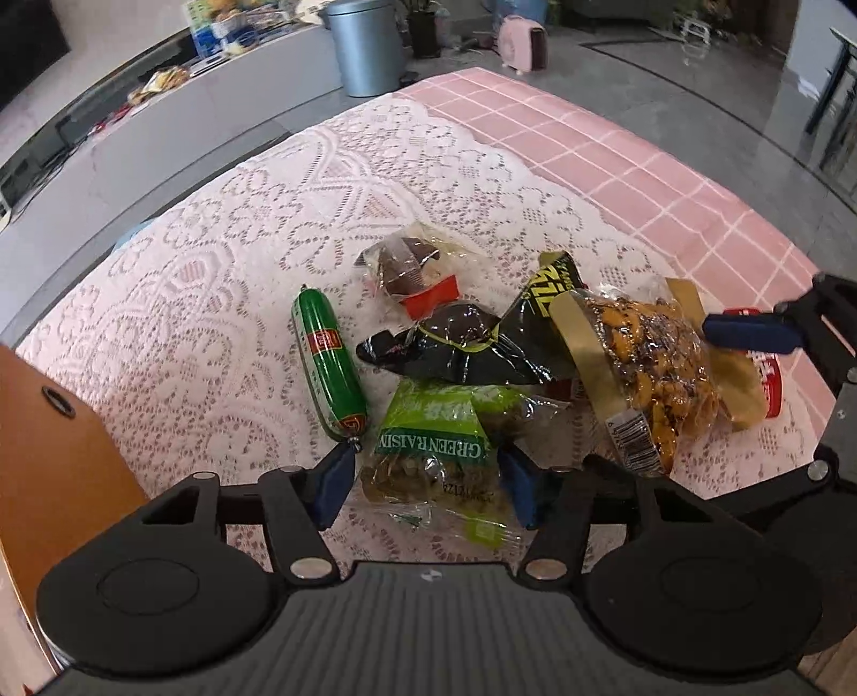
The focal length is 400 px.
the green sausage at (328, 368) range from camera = 170 millimeters
